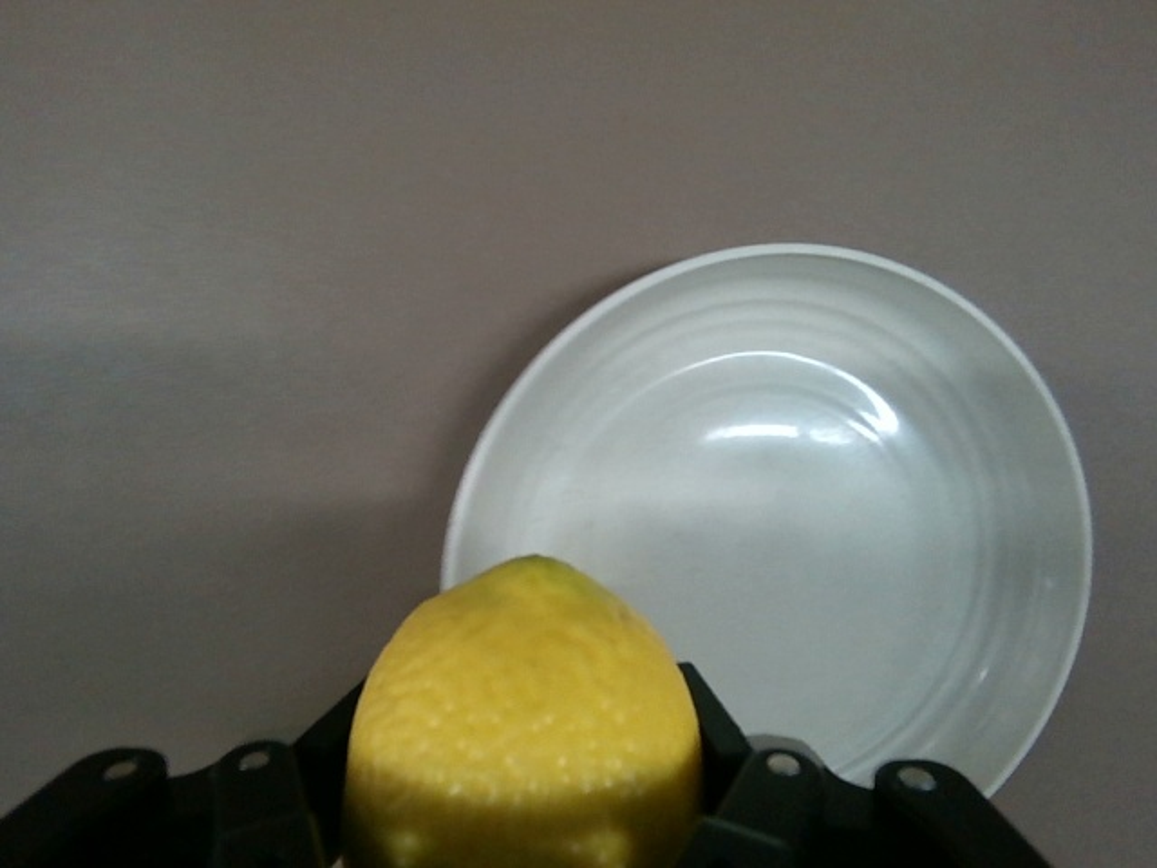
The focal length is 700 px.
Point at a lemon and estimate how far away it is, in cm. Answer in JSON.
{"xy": [525, 736], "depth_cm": 9.9}
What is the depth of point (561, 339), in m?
0.185
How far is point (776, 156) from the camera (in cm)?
21.7
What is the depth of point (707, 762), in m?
0.114
